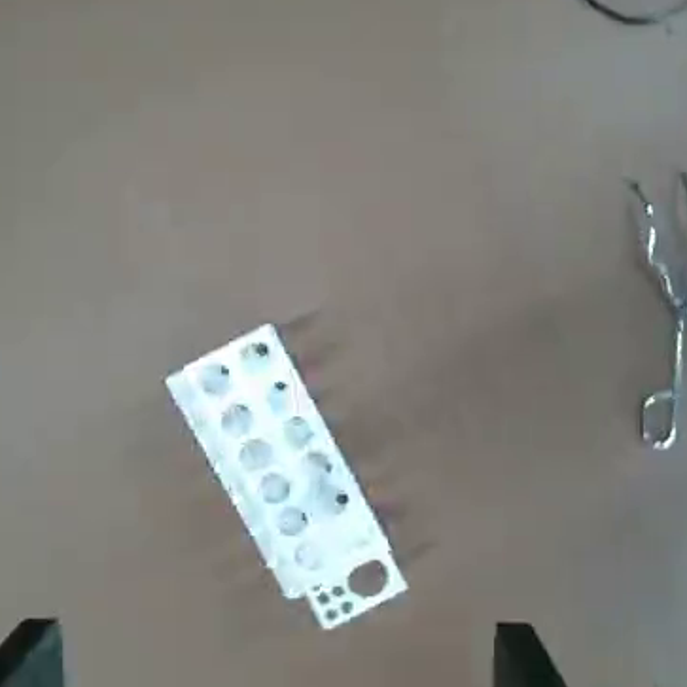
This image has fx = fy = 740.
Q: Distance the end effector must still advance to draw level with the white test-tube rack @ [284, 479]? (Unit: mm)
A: 374
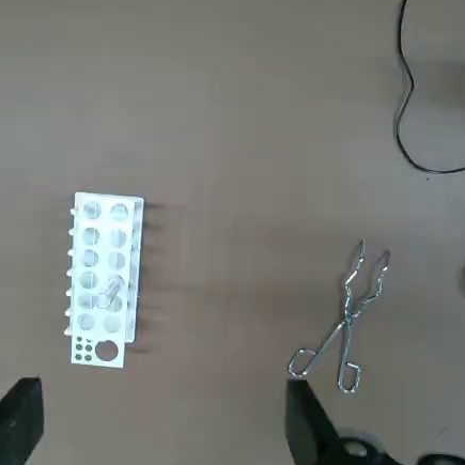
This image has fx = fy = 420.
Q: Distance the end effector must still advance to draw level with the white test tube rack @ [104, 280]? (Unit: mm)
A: 369
